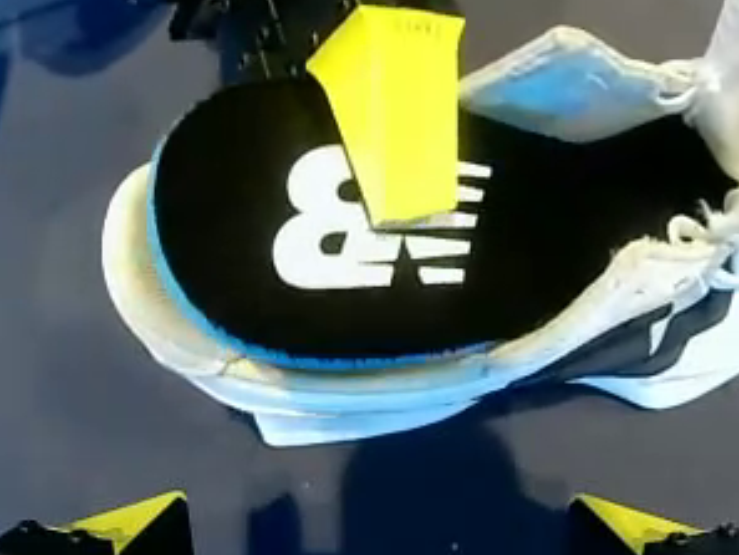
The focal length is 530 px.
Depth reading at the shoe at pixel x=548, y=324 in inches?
Looks like 3.9 in.
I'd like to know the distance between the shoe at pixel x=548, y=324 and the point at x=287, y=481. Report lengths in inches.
Just about 5.5 in.
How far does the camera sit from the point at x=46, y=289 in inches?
Looks like 9.2 in.
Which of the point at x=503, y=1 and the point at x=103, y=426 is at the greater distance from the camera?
The point at x=503, y=1 is the farther one.
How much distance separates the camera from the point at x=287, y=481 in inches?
Around 7.7 in.
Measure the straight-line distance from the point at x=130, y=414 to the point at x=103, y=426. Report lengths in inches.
approx 0.7 in
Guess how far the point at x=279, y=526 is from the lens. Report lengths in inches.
Approximately 7.5 in.
